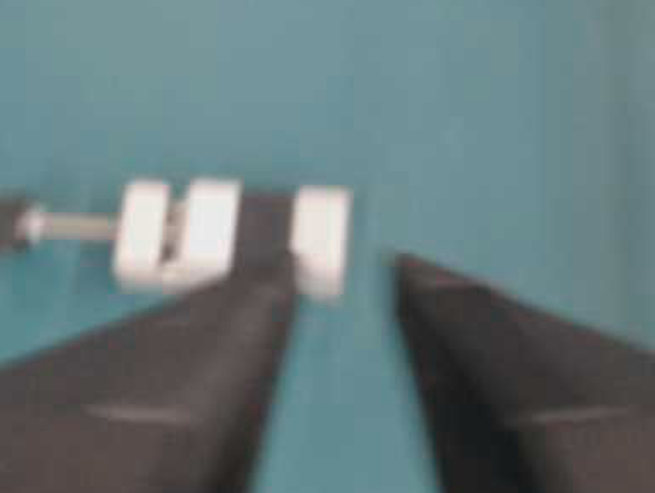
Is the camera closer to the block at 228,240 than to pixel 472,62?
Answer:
yep
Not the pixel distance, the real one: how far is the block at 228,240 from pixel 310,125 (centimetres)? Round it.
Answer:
6 centimetres
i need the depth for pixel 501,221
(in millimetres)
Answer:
341 millimetres
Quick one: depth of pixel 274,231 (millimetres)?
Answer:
313 millimetres
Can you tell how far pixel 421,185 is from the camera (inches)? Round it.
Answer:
14 inches
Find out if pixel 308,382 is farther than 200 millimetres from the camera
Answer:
yep
